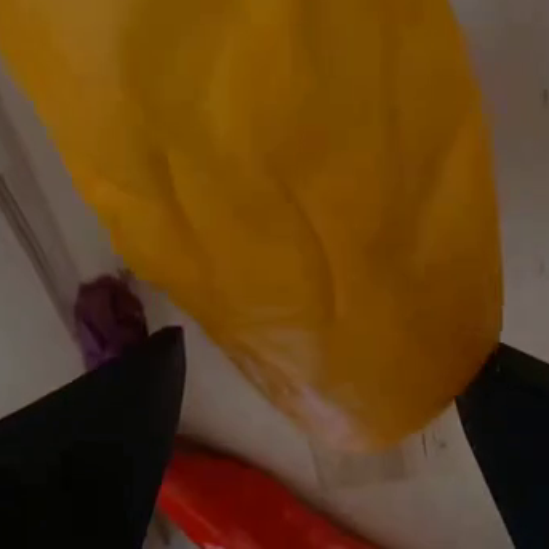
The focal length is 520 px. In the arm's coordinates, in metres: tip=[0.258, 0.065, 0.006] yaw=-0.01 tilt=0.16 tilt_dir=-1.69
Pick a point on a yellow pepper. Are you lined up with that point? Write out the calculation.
Yellow pepper: at (277, 181)
Going straight down, the gripper lands at: (328, 356)
Error right in the picture ≈ -0.010 m
Error up in the picture ≈ 0.046 m
Picture right, in the arm's axes = (cos(yaw), sin(yaw)) = (cos(-0.01), sin(-0.01)) = (1.000, -0.010)
Picture up, in the arm's axes = (-sin(yaw), cos(yaw)) = (0.010, 1.000)
Move = error right · picture right + error up · picture up = -0.010 · (1.000, -0.010) + 0.046 · (0.010, 1.000) = (-0.010, 0.046) m
Goal = tip + move = (0.258, 0.065) + (-0.010, 0.046) = (0.248, 0.111) m
Length of the move = √((-0.010)² + 0.046²) = 0.047 m
Lined up (within 0.02 m)? 0.047 ≥ 0.02, so no
